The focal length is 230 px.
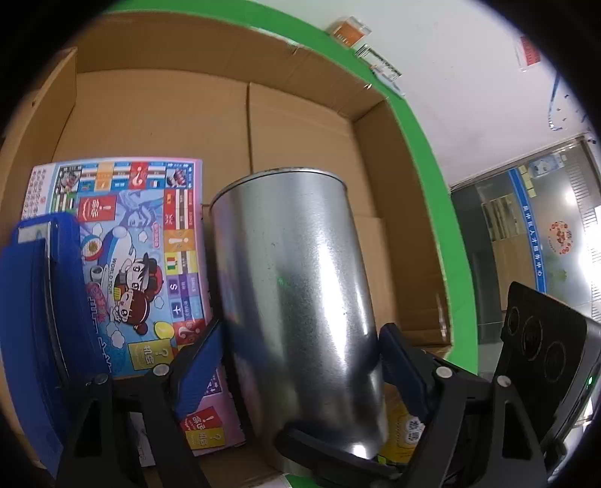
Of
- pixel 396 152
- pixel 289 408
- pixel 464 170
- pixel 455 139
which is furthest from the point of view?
pixel 464 170

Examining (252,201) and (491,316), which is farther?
(491,316)

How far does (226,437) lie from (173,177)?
15.5 cm

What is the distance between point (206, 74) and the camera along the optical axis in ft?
0.583

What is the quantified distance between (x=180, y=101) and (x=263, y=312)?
0.686 ft

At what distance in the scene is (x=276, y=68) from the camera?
19.3 cm

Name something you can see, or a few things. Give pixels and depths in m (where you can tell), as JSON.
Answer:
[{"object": "board game", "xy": [150, 262], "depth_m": 0.101}, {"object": "can", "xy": [296, 300], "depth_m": 0.090}, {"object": "blue case", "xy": [41, 300]}]

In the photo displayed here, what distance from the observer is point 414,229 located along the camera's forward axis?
0.809 ft

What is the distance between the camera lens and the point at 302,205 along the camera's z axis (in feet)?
0.319

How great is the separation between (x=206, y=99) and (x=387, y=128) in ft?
0.742

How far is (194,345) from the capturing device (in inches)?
3.43

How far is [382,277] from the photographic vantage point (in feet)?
0.833

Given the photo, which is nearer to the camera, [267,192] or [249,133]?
[267,192]

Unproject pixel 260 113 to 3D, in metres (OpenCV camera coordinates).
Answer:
(-0.044, -0.154, 0.207)

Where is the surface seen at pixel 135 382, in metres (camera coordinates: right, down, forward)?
(-0.062, 0.046, 0.059)

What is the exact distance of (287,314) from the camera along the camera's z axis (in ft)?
0.293

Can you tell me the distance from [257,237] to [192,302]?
0.053 metres

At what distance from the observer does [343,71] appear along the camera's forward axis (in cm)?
20.7
